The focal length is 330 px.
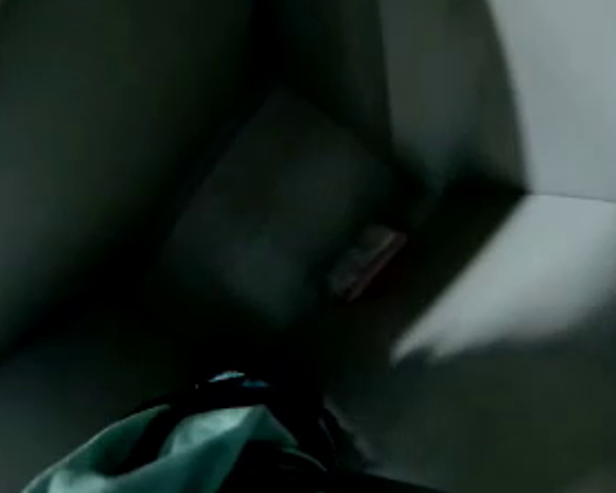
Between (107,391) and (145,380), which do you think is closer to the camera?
(107,391)

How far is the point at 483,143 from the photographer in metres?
0.198

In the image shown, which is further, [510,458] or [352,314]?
[352,314]

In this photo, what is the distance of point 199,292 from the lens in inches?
15.18

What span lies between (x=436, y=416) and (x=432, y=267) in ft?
0.382

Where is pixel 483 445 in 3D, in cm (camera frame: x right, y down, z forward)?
(7.5, 7.8, 11.9)

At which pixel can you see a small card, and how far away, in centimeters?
(361, 260), 29.9 centimeters

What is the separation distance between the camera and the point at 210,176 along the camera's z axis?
373mm

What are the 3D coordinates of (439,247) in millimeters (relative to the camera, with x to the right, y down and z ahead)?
(98, -1, 252)

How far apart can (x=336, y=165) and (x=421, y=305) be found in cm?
19.7

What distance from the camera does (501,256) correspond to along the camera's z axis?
18.7 cm

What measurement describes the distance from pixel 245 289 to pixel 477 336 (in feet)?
0.895

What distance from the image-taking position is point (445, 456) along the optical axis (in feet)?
0.422

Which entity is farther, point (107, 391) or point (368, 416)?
point (107, 391)

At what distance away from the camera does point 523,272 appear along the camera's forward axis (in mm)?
165

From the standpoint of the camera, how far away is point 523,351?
0.135 meters

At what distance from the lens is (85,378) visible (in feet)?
0.740

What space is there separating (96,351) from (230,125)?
27.4cm
